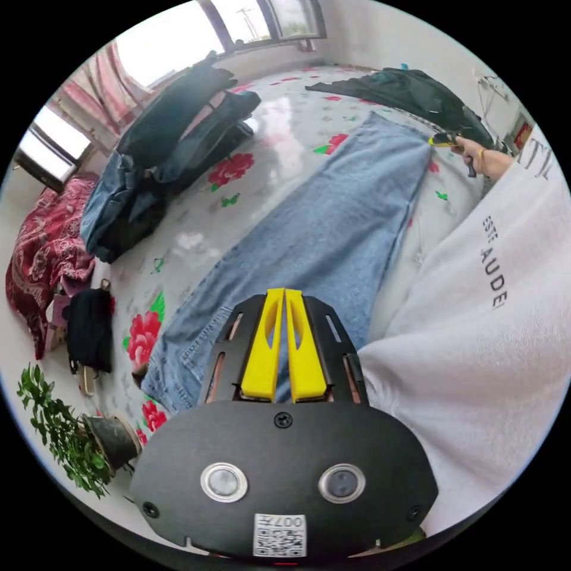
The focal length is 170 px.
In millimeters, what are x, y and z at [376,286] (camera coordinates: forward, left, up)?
(265, -152, 8)

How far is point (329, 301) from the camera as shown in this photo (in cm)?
27.0

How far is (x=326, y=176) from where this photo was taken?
33.0cm

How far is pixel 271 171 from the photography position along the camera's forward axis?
364mm

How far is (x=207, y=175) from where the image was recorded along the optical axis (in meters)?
0.409

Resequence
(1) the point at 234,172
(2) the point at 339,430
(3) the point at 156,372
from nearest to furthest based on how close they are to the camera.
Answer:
(2) the point at 339,430
(3) the point at 156,372
(1) the point at 234,172

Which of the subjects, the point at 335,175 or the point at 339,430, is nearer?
the point at 339,430

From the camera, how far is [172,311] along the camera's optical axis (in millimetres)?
324

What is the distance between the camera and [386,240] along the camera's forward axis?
0.278m

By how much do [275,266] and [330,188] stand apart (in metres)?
0.218

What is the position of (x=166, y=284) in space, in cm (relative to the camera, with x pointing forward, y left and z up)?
(34.3, 29.6, 1.9)

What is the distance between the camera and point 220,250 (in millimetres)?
333

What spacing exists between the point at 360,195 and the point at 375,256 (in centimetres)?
14.4

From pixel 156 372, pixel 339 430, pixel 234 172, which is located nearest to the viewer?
pixel 339 430

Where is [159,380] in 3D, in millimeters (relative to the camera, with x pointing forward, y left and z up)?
(262, 278, -190)

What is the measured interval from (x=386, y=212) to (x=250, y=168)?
36.7 centimetres

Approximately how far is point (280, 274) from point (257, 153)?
0.406m

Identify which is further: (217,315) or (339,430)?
(217,315)

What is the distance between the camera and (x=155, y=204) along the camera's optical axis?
36.0cm

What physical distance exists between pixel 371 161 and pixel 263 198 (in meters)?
0.288

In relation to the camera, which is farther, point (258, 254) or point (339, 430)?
point (258, 254)

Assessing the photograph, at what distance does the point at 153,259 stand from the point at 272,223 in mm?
355

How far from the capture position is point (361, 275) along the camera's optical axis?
273 millimetres
